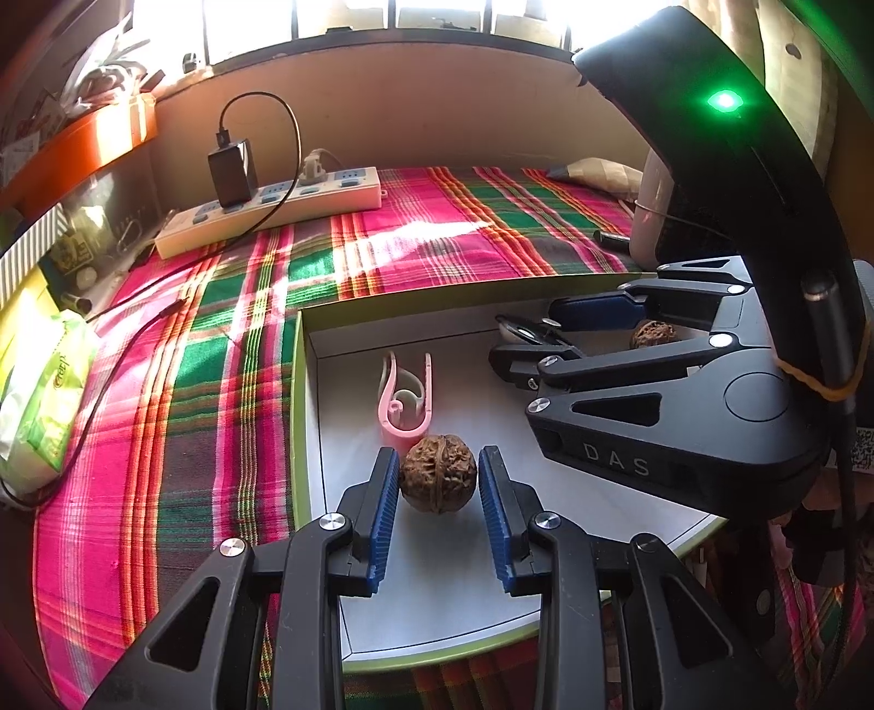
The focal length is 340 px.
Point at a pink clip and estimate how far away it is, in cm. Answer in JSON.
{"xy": [402, 410], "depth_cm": 13.7}
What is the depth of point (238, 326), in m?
0.19
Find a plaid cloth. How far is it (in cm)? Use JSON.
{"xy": [183, 464], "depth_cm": 12.8}
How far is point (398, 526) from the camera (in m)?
0.12
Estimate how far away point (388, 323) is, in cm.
16.4
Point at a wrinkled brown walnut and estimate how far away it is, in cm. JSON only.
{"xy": [438, 472], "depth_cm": 10.9}
